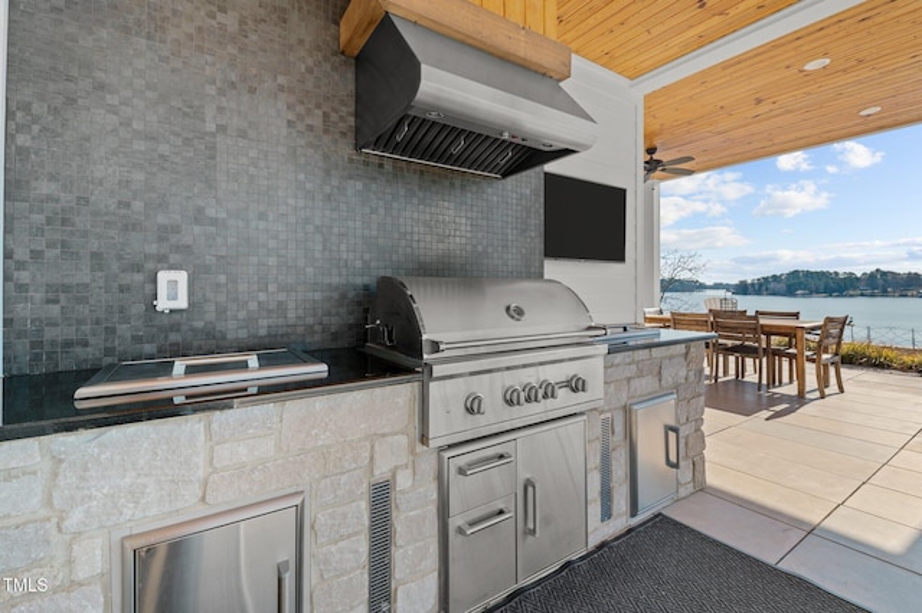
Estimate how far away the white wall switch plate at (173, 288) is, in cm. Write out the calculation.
Edge pixels: (169, 269), (169, 312)
Real size ≈ 15.6 cm
Size in pixels = 312 - 269 = 43 px
Focal length ≈ 400 px
Depth = focal length * real size / size in pixels = 400 * 15.6 / 43 = 145.1 cm
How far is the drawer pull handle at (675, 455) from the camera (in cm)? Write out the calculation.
Edge pixels: (672, 424), (672, 469)
Real size ≈ 25.7 cm
Size in pixels = 469 - 424 = 45 px
Depth = focal length * real size / size in pixels = 400 * 25.7 / 45 = 228.4 cm
